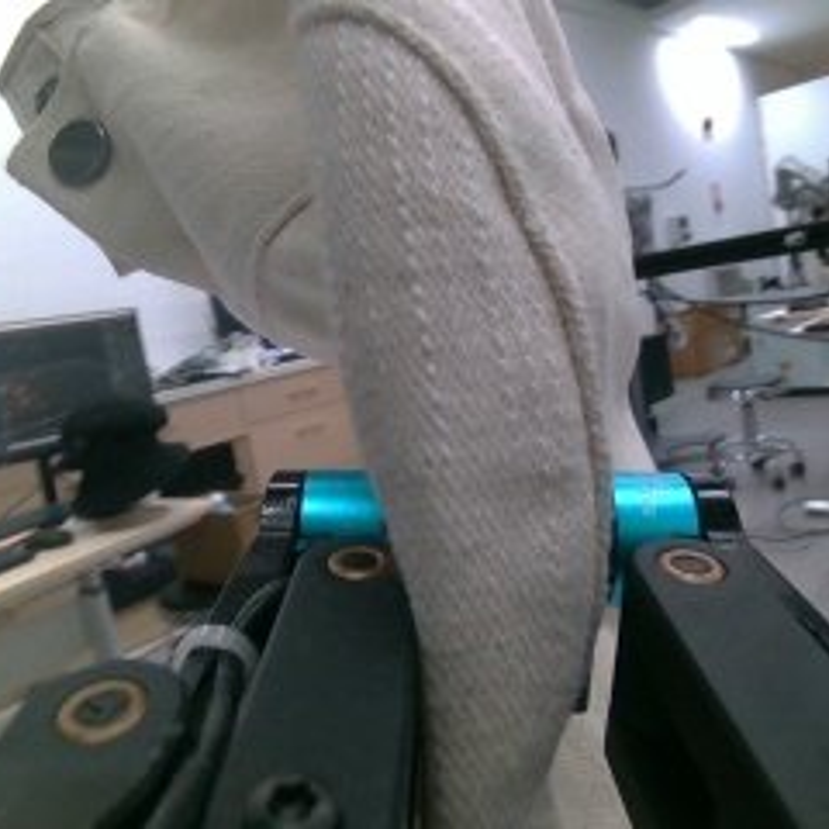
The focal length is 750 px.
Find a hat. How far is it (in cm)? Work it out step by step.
Position in the image: (115, 450)
Edge pixels: (92, 405), (138, 498)
Apparent size = sqrt((138 - 92)**2 + (498 - 405)**2) = 104 px
Actual size ~ 21.9 cm
Depth = focal length * actual size / apparent size = 750 * 21.9 / 104 = 157.9 cm
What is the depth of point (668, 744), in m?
0.070
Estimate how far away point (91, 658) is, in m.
1.890
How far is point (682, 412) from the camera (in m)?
4.206
